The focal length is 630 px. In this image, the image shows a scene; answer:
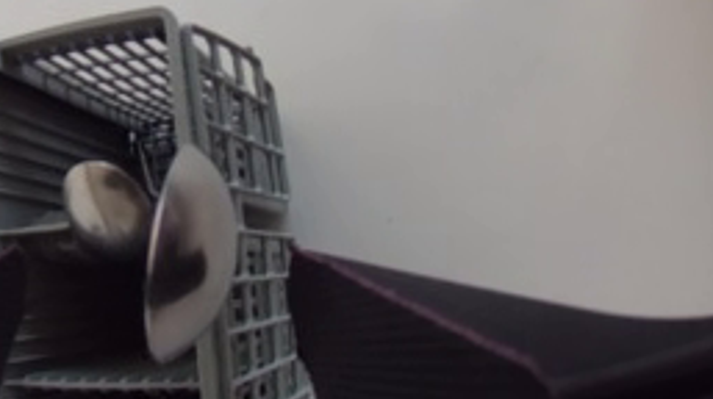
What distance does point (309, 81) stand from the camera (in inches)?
11.15

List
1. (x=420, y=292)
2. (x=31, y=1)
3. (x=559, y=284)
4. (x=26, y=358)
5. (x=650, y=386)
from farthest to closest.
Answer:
(x=31, y=1)
(x=559, y=284)
(x=26, y=358)
(x=420, y=292)
(x=650, y=386)

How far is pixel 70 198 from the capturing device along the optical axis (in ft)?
0.533

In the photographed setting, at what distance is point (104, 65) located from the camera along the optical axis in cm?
19.9

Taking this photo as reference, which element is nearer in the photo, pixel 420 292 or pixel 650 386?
pixel 650 386

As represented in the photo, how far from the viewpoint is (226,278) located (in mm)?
132

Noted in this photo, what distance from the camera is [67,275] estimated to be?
0.206 m

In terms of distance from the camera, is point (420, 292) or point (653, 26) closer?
point (420, 292)

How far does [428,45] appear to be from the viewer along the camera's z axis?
0.909ft

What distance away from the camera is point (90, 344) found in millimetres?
213

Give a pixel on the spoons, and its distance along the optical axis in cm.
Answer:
[181,242], 12.2 cm

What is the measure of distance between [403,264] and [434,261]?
0.013 metres

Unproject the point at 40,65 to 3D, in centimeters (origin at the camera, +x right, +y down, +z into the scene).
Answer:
(-10.6, -4.5, 19.0)

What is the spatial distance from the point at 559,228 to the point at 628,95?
2.58 inches

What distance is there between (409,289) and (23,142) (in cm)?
16.4

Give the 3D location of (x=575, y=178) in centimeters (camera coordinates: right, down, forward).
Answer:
(9.6, -0.6, 26.3)

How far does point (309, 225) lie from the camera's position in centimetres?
27.8

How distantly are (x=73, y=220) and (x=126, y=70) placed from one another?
67 millimetres
